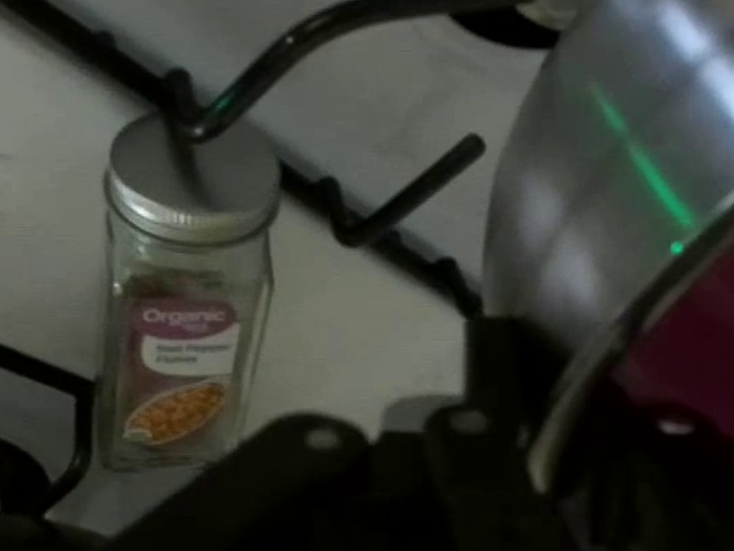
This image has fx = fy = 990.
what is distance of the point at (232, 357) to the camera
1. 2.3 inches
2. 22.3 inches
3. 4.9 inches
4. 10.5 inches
4
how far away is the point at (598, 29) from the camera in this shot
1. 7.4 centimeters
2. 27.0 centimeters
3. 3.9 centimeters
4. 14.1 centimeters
4
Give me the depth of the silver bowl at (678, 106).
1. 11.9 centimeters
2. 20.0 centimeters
1
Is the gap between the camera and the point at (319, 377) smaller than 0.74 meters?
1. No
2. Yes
2
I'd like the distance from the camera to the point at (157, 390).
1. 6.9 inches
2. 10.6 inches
2
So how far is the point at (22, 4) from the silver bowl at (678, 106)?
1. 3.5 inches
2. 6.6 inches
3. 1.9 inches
2
